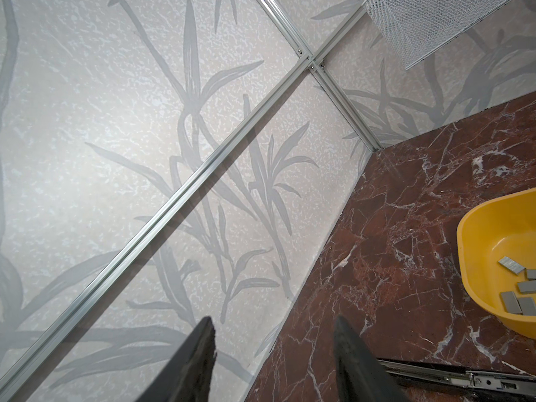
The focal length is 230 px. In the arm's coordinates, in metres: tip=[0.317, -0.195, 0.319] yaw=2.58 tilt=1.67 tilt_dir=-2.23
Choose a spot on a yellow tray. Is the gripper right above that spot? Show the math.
Yellow tray: at (495, 226)
Going straight down, the gripper lands: below the picture
Gap right in the picture ≈ 0.194 m
Gap up in the picture ≈ 0.223 m
Picture right, in the arm's axes = (cos(yaw), sin(yaw)) = (cos(2.58), sin(2.58)) = (-0.846, 0.533)
Picture up, in the arm's axes = (-sin(yaw), cos(yaw)) = (-0.533, -0.846)
Move = gap right × picture right + gap up × picture up = 0.194 × (-0.846, 0.533) + 0.223 × (-0.533, -0.846) = (-0.283, -0.085) m
Target = tip + move = (0.317, -0.195) + (-0.283, -0.085) = (0.034, -0.280) m
Length of the move = √((-0.283)² + (-0.085)²) = 0.295 m
Lined up (within 0.02 m)? 0.295 ≥ 0.02, so no
